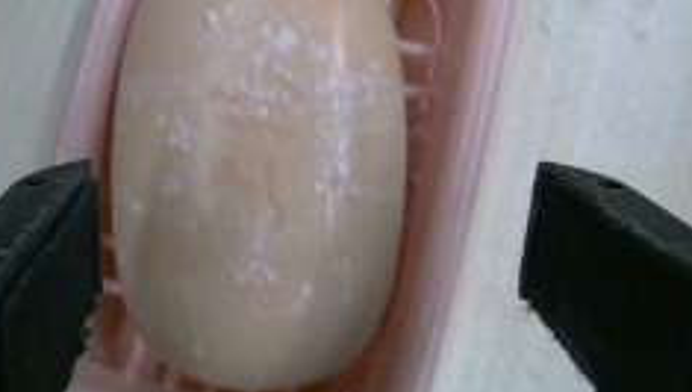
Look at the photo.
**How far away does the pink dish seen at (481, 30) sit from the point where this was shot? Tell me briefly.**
Maybe 13.5 centimetres.

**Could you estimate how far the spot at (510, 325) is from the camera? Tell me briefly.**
16.5 centimetres, roughly.

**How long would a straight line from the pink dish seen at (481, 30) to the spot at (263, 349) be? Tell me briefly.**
About 7.8 centimetres.

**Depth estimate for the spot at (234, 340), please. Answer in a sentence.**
It's 11.7 centimetres away.

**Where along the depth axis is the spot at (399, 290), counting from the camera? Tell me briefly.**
13.6 centimetres.

